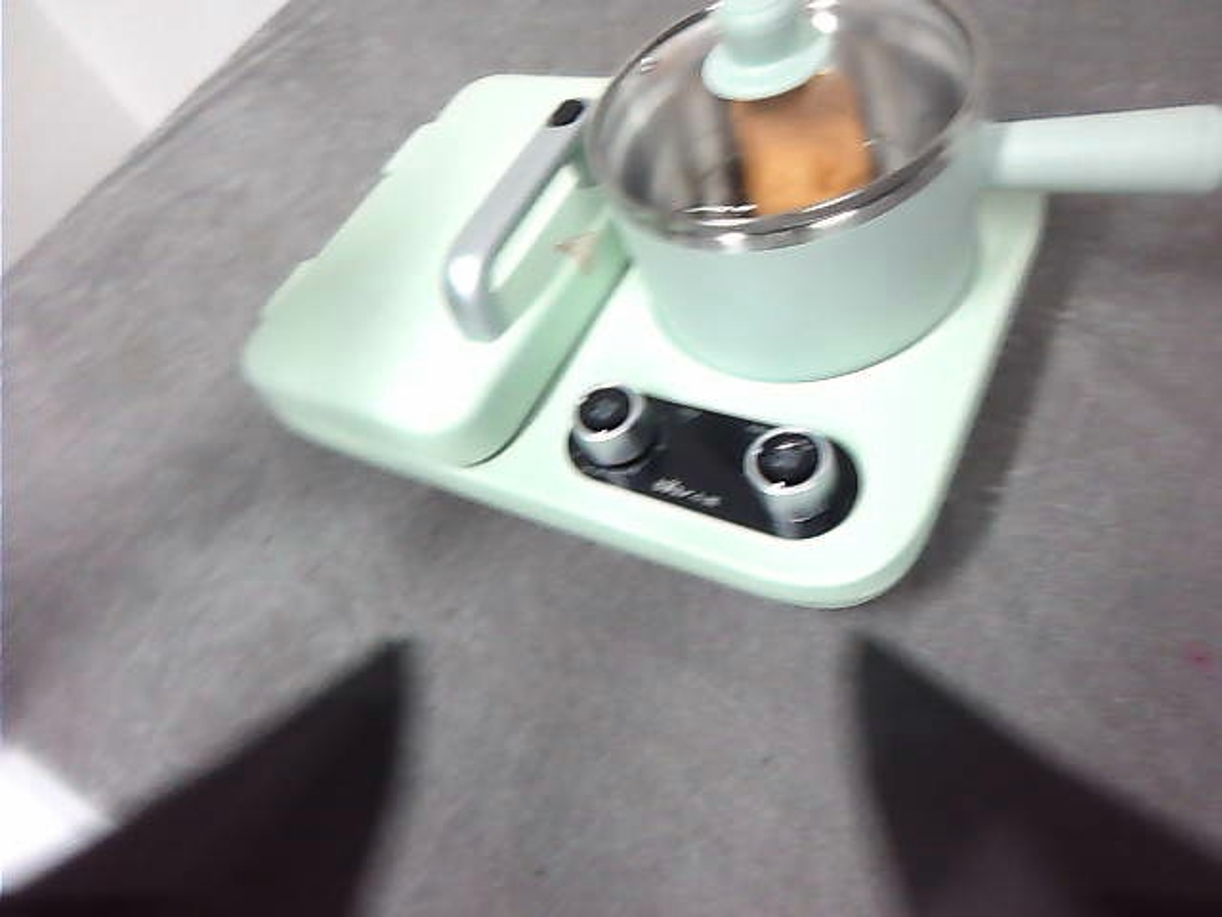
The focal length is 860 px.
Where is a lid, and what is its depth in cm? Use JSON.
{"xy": [673, 148], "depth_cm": 38.7}
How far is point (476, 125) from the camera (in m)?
0.512
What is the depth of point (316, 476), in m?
0.509
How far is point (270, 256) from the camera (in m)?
0.661
